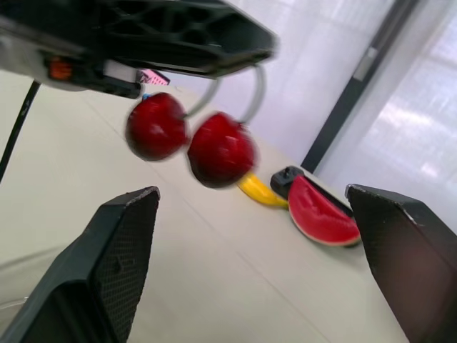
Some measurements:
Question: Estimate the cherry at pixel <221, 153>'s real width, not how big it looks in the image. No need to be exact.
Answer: 26 millimetres

